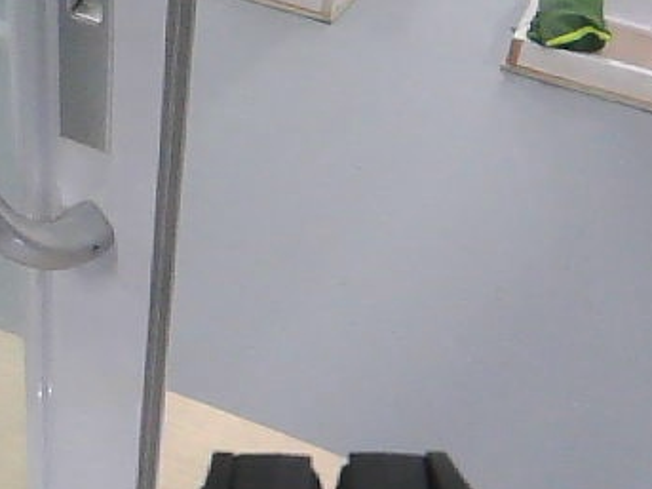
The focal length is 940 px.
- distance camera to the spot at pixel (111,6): 0.41 m.
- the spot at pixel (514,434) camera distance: 1.46 m.
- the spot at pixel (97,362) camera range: 0.52 m.
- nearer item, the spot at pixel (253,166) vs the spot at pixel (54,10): The spot at pixel (54,10).
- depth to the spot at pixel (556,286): 1.79 m.
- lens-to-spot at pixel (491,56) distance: 2.60 m.
